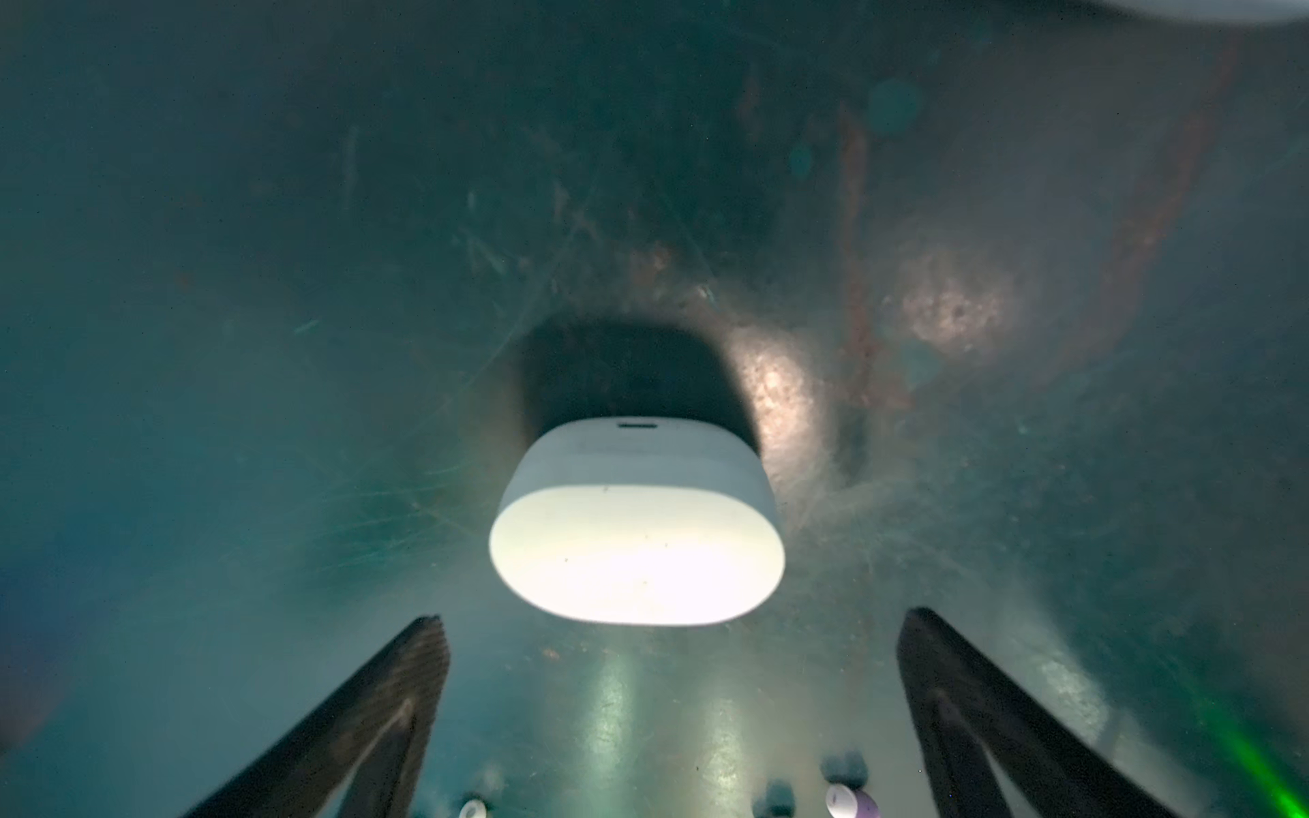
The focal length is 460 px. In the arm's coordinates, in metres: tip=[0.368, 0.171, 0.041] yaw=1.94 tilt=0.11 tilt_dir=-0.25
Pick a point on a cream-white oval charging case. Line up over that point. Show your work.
Cream-white oval charging case: pixel (636, 546)
Where the gripper would land: (660, 617)
Gap right in the picture ≈ -0.005 m
Gap up in the picture ≈ 0.021 m
Picture right, in the arm's axes = (cos(yaw), sin(yaw)) = (cos(1.94), sin(1.94)) = (-0.361, 0.933)
Picture up, in the arm's axes = (-sin(yaw), cos(yaw)) = (-0.933, -0.361)
Move = gap right × picture right + gap up × picture up = -0.005 × (-0.361, 0.933) + 0.021 × (-0.933, -0.361) = (-0.018, -0.012) m
New position = tip + move = (0.368, 0.171) + (-0.018, -0.012) = (0.350, 0.159) m
Length of the move = √((-0.018)² + (-0.012)²) = 0.022 m
Already lined up (within 0.02 m)? 0.022 ≥ 0.02, so no
